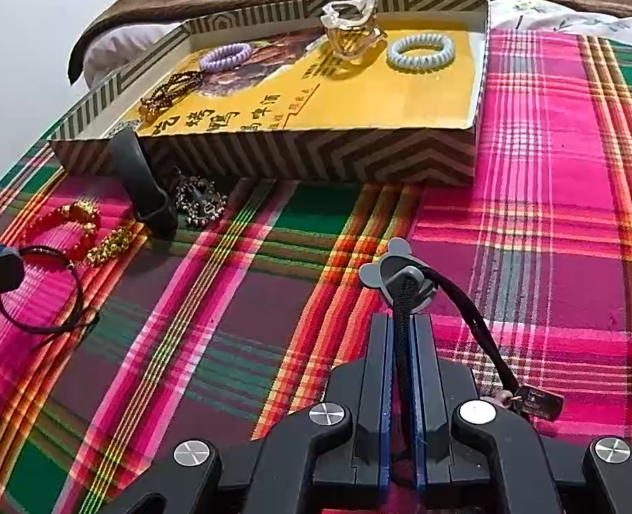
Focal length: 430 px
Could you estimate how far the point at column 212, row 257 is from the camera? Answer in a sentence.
In camera coordinates, the point at column 212, row 257 has a depth of 8.4 inches.

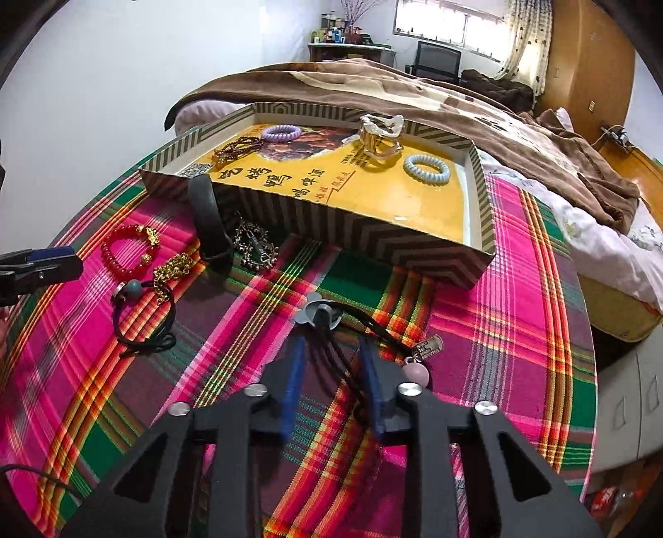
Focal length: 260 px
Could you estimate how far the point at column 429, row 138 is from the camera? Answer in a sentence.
In camera coordinates, the point at column 429, row 138 has a depth of 11.0 inches.

